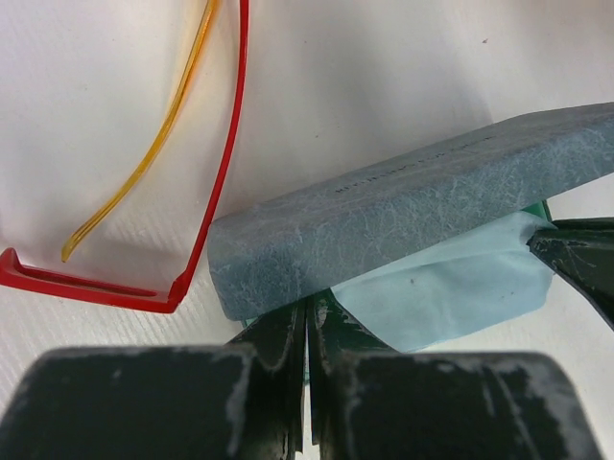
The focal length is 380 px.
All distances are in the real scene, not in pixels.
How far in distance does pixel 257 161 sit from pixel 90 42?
0.08 m

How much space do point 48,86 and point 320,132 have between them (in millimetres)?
115

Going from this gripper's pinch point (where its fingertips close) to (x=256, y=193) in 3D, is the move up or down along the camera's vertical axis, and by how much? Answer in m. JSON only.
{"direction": "up", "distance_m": 0.036}

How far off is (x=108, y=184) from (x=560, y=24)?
0.801 ft

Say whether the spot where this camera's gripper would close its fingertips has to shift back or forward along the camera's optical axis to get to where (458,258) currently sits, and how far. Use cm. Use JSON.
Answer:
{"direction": "forward", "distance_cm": 3.0}

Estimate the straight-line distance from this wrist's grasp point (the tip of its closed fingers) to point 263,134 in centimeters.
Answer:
6.9

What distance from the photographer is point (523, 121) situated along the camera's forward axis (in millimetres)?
156

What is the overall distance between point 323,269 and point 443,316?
0.11m

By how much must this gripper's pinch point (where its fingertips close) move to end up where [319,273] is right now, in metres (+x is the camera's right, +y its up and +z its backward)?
(0.004, 0.008, 0.050)

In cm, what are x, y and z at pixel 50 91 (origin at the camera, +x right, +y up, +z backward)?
(-10.6, 5.6, -15.0)

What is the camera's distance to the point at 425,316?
0.595ft

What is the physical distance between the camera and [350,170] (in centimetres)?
18.2

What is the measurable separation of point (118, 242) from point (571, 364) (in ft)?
0.85

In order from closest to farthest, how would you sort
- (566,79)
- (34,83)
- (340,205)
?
(340,205)
(34,83)
(566,79)

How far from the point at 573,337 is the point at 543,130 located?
0.511ft

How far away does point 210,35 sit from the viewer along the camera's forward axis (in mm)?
162

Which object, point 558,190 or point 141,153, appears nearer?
point 558,190

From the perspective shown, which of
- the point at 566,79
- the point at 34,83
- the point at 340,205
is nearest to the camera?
the point at 340,205

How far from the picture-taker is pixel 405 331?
7.12 inches

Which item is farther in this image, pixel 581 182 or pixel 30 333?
pixel 30 333

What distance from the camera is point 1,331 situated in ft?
0.50

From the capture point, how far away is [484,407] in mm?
30

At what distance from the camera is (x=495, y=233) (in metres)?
0.17

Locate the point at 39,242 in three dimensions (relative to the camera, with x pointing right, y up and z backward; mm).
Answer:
(-113, -6, -154)

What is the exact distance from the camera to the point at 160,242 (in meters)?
0.17

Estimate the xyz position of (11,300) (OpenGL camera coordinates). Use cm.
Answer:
(-12.5, -3.0, -15.3)
